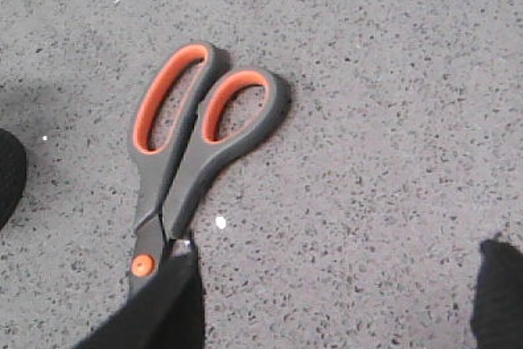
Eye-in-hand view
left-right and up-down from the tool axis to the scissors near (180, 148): left by 7.7 cm, then down by 5.3 cm
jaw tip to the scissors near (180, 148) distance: 21.5 cm
